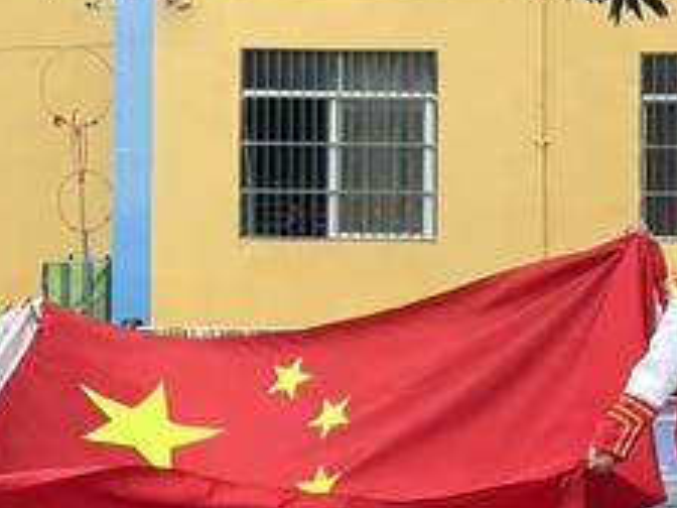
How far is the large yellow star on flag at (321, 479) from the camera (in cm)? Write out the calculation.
Edges: (296, 486), (340, 474)
Physical size ≈ 14.8 cm
Apparent size = √((340 − 296)² + (486 − 474)²) = 46 px
Focal length ≈ 2520 px
Distance = focal length × physical size ÷ apparent size = 2520 × 14.8 ÷ 46 = 810.8 cm
